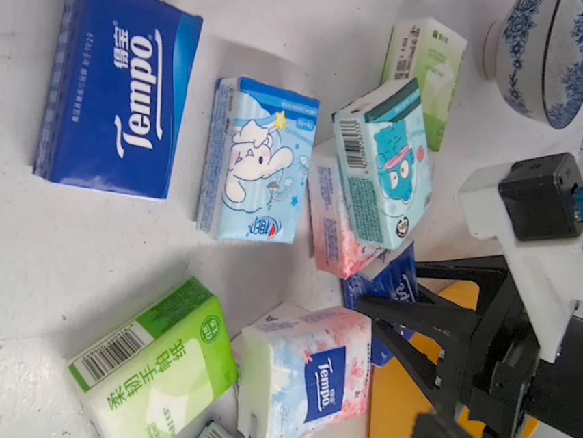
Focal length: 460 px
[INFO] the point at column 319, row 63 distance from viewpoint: 279 millimetres
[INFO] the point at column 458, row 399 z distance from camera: 281 millimetres
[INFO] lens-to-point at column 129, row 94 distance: 160 millimetres
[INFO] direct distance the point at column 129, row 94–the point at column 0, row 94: 49 millimetres
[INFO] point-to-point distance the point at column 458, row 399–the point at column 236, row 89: 193 millimetres
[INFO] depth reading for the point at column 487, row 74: 439 millimetres
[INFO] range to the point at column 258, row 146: 220 millimetres
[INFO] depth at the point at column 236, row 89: 211 millimetres
